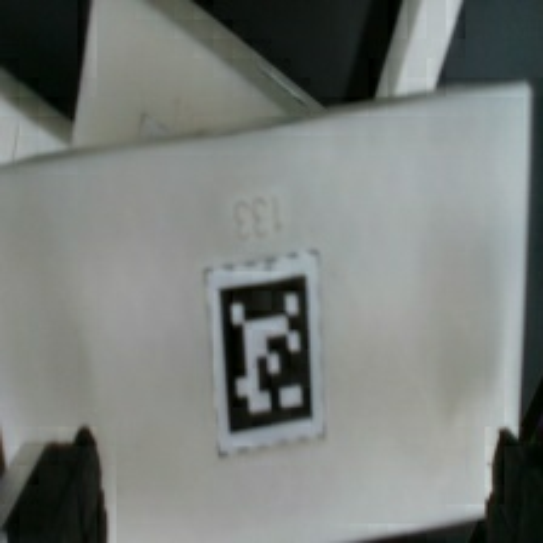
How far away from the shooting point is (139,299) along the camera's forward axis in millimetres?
83

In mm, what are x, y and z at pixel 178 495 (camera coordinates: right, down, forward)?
(-23, 31, 91)

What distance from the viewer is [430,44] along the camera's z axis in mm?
213

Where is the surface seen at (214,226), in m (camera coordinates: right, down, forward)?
(-0.013, -0.005, 0.082)

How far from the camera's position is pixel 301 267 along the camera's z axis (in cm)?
8.5

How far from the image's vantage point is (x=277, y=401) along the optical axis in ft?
0.293

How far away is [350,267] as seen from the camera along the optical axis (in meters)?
0.085

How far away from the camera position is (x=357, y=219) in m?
0.084

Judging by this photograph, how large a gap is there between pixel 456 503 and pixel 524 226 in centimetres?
4.1

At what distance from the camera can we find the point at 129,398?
0.285 feet

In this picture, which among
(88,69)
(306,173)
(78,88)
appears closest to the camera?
(306,173)

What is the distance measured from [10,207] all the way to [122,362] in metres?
0.029

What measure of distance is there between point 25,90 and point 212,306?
0.675 ft

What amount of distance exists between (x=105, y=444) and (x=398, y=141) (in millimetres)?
76

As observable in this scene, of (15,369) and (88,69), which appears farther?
(88,69)

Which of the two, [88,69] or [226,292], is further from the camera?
[88,69]

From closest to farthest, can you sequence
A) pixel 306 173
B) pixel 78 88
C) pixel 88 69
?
1. pixel 306 173
2. pixel 88 69
3. pixel 78 88

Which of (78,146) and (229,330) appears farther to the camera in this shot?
(78,146)

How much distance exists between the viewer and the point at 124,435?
0.088 m

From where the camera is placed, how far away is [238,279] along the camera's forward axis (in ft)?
0.276

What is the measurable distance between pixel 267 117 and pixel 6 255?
6.8cm

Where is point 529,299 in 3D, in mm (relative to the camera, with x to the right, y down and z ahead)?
(185, 13, 280)
